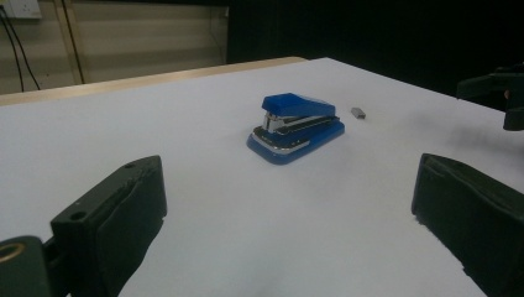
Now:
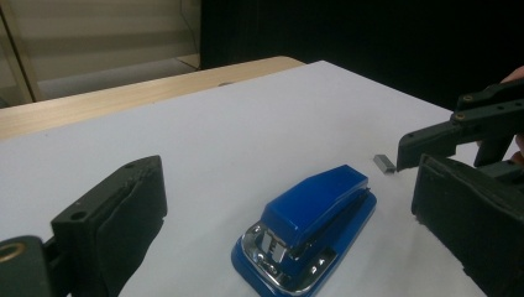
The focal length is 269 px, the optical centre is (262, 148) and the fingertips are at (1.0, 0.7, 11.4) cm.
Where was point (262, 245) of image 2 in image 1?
[263, 126]
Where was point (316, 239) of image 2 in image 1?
[296, 129]
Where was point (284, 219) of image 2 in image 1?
[273, 102]
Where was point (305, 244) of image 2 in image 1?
[288, 127]
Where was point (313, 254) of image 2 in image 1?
[293, 137]
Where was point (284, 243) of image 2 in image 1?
[274, 116]
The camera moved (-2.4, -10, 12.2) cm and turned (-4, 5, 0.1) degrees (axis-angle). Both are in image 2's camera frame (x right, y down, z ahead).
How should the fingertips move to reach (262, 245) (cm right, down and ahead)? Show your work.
In image 1: (263, 126)
Lens distortion: small
With the camera's turn undone = (263, 126) rotated by (4, -5, -0.1) degrees = (239, 107)
Disparity in y = 107 - 245 = -138 px
Pixels from centre = 107 - 148 = -41 px
Depth = (focal length * move down - pixels from centre * move ahead) / disparity = (269 * (-10) - (-41) * 12.2) / (-138) = (-2690 - (-500.2)) / (-138) = -2189.8 / (-138) = 15.9 cm
Right of the camera = (x - centre x) * depth / focal length = (262 - 262) * 15.9 / 269 = 0.0 cm
Down from the camera = (y - centre y) * depth / focal length = (245 - 148) * 15.9 / 269 = 5.7 cm
Offset = (right, down, depth) - fingertips = (0.0, 5.7, 15.9) - (1.0, 0.7, 11.4) = (-1.0, 5.0, 4.5) cm
Between the fingers? no
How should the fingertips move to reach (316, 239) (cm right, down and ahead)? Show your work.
In image 1: (296, 129)
Lens distortion: small
With the camera's turn undone = (296, 129) rotated by (4, -5, -0.1) degrees = (272, 110)
Disparity in y = 110 - 239 = -129 px
Pixels from centre = 110 - 148 = -38 px
Depth = (focal length * move down - pixels from centre * move ahead) / disparity = (269 * (-10) - (-38) * 12.2) / (-129) = (-2690 - (-463.6)) / (-129) = -2226.4 / (-129) = 17.3 cm
Right of the camera = (x - centre x) * depth / focal length = (316 - 262) * 17.3 / 269 = 3.5 cm
Down from the camera = (y - centre y) * depth / focal length = (239 - 148) * 17.3 / 269 = 5.9 cm
Offset = (right, down, depth) - fingertips = (3.5, 5.9, 17.3) - (1.0, 0.7, 11.4) = (2.5, 5.2, 5.9) cm
Between the fingers? no
